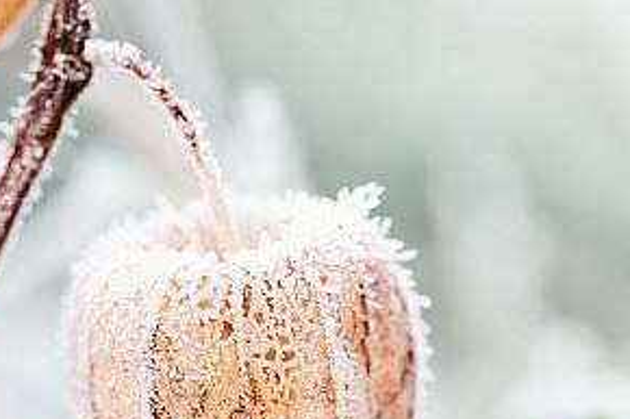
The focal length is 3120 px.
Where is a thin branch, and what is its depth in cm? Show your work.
Position in the image: (181, 129)
Endpoints: (118, 42), (237, 242)
Span in the image = √((237 - 118)² + (242 - 42)²) = 233 px
Real span ≈ 2.3 cm
Depth = focal length · real span / span in the image = 3120 · 2.3 / 233 = 30.8 cm
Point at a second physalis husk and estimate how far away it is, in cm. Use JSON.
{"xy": [250, 415], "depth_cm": 29.7}
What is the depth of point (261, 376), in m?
0.296
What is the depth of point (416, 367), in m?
0.312
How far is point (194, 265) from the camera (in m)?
0.296
